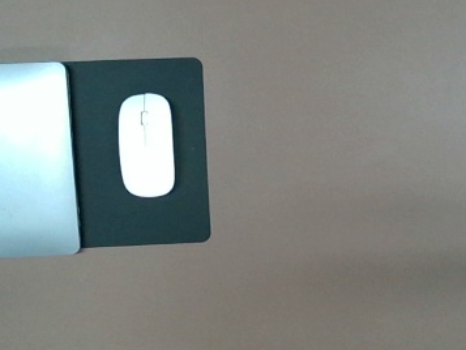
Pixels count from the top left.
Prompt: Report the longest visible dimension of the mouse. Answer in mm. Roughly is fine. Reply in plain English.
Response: In real life, the mouse is about 113 mm long.

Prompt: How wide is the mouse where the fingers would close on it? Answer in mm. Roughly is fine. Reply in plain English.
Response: To fit around the mouse, the fingers should spread 59 mm.

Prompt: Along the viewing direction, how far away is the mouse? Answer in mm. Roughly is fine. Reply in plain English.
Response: The mouse is at a depth of 552 mm.

